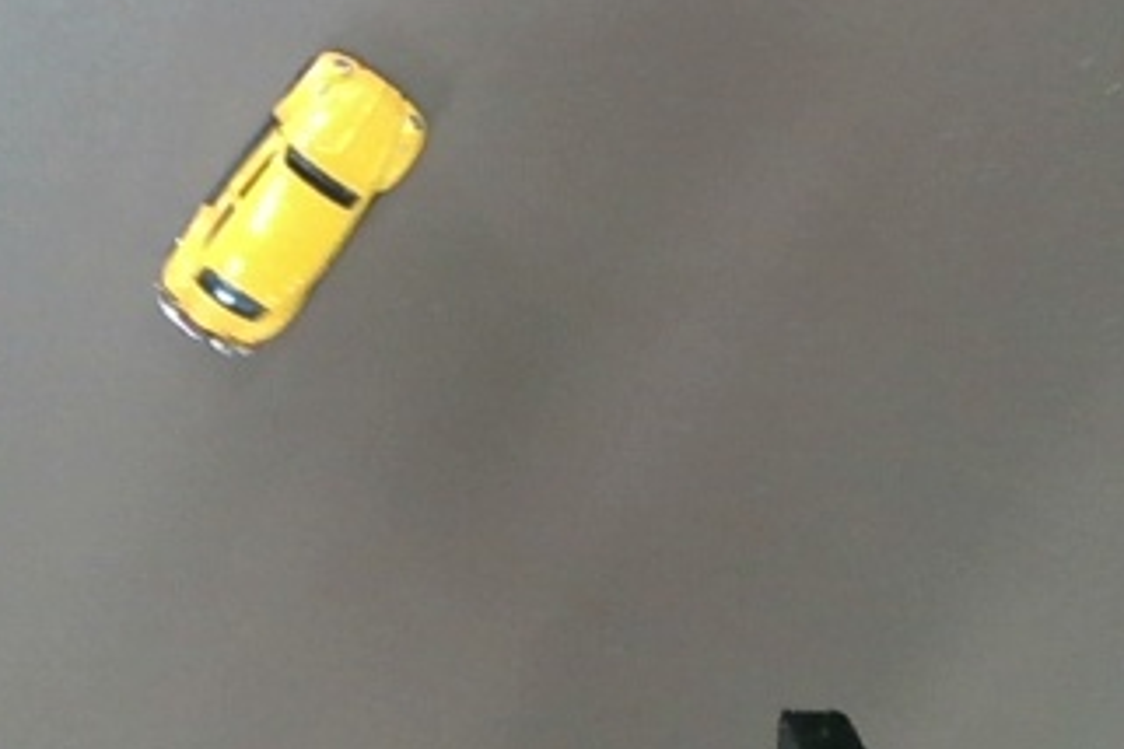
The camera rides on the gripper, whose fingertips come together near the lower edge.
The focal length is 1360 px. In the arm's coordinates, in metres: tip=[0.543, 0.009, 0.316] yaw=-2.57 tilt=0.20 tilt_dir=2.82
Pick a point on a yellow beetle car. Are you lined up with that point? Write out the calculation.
Yellow beetle car: at (341, 138)
Going straight down, the gripper lands at: (323, 207)
Error right in the image ≈ 0.006 m
Error up in the image ≈ 0.022 m
Image right, in the arm's axes = (cos(yaw), sin(yaw)) = (cos(-2.57), sin(-2.57)) = (-0.841, -0.541)
Image up, in the arm's axes = (-sin(yaw), cos(yaw)) = (0.541, -0.841)
Move = error right × image right + error up × image up = 0.006 × (-0.841, -0.541) + 0.022 × (0.541, -0.841) = (0.007, -0.022) m
New position = tip + move = (0.543, 0.009) + (0.007, -0.022) = (0.550, -0.013) m
Length of the move = √(0.007² + (-0.022)²) = 0.023 m
Lined up (within 0.02 m)? 0.023 ≥ 0.02, so no
